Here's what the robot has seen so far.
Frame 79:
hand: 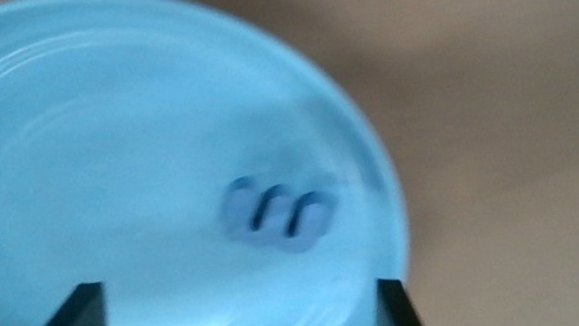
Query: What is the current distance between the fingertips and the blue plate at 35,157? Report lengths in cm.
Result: around 9.1 centimetres
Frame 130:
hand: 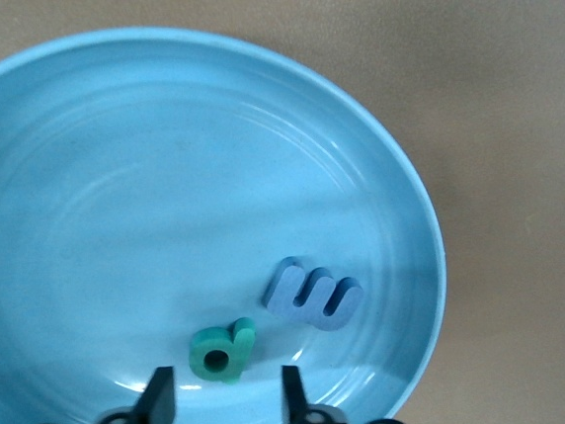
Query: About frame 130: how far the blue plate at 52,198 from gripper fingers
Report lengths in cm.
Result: around 10.3 centimetres
